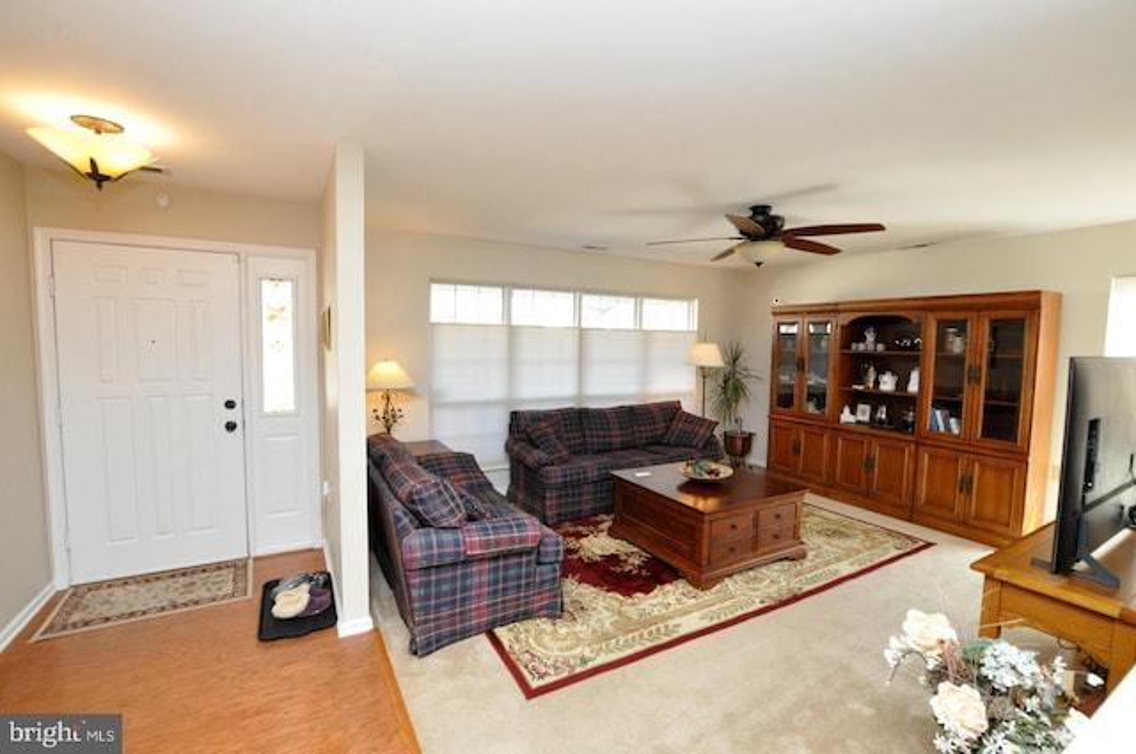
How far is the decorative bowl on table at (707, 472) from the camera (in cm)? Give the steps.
Endpoints: (681, 471), (733, 471)
Real span ≈ 38.8 cm
Span in pixels = 733 − 681 = 52 px
Focal length ≈ 520 px
Distance from the camera = focal length × real span / span in pixels = 520 × 38.8 / 52 = 388.0 cm
